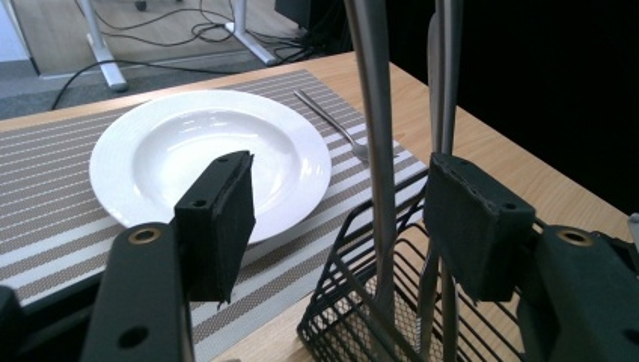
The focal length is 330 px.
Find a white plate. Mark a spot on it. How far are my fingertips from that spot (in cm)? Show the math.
Where the fingertips would meet: pixel (333, 166), depth ≈ 10.8 cm
White plate: pixel (158, 147), depth ≈ 32.0 cm
Ahead = object depth - fingertip depth = 32.0 - 10.8 = 21.2 cm
Right of the fingertips ≈ -16.2 cm
Down from the fingertips ≈ -2.9 cm
Distance = sqrt(ahead^2 + right^2 + down^2) = sqrt(21.2^2 + (-16.2)^2 + (-2.9)^2) = 26.8 cm
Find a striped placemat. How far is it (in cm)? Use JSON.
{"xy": [59, 230], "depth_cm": 26.0}
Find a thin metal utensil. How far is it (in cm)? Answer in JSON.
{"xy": [360, 148], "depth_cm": 40.0}
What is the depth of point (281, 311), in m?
0.247
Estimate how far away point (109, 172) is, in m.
0.268
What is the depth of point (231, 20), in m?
2.129
